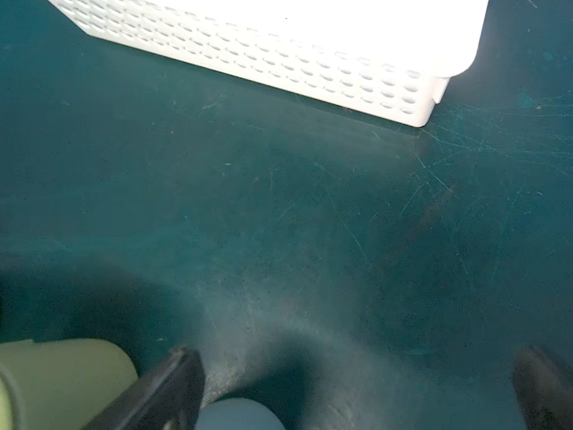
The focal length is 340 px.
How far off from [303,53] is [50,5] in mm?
284

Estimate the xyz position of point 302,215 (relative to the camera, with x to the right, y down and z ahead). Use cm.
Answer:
(1.5, -0.1, 25.5)

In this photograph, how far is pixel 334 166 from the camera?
25.9 centimetres

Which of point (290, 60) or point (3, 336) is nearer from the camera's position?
point (290, 60)

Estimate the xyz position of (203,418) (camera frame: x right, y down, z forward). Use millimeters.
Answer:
(-40, 98, 198)

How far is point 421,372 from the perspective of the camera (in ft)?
0.703

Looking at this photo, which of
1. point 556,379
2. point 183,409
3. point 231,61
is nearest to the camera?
point 556,379

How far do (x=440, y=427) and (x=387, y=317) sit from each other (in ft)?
0.219

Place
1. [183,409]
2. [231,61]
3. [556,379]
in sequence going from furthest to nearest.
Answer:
[231,61] → [183,409] → [556,379]

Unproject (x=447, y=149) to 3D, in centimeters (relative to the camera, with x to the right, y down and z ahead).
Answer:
(12.5, -4.8, 24.1)

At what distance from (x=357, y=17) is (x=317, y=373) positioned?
0.270m

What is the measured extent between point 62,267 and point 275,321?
0.162 meters

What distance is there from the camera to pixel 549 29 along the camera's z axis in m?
0.243

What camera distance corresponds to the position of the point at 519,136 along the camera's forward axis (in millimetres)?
231

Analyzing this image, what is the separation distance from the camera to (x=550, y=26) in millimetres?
244

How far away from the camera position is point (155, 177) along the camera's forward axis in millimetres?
288

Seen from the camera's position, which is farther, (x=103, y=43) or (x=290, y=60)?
(x=103, y=43)

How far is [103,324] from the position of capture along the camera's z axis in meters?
0.268

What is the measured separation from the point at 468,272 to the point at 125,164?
27.3 centimetres

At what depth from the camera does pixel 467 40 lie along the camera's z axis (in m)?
0.177

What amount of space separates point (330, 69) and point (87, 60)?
9.20 inches

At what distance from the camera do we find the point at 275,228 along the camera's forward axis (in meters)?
0.257

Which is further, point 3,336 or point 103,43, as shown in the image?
point 103,43
